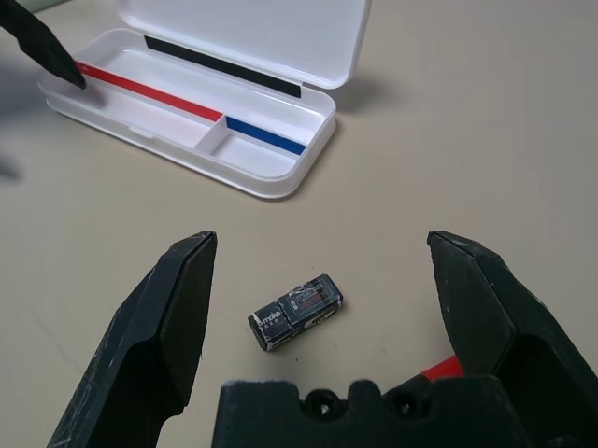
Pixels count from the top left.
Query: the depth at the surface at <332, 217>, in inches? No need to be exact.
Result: Seen from the camera, the surface at <332, 217> lies at a depth of 8 in.
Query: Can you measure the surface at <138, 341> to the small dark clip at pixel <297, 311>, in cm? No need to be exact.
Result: The actual distance between the surface at <138, 341> and the small dark clip at pixel <297, 311> is close to 10 cm.
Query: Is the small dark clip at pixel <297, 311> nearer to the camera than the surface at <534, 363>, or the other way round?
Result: Between the small dark clip at pixel <297, 311> and the surface at <534, 363>, the nearer to the camera turns out to be the surface at <534, 363>.
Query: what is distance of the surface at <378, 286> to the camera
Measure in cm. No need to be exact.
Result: Measured from the camera, the surface at <378, 286> is 18 cm away.
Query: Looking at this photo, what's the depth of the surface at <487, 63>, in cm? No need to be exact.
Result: The camera is separated from the surface at <487, 63> by 29 cm.
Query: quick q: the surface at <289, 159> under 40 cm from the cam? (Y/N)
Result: Y.
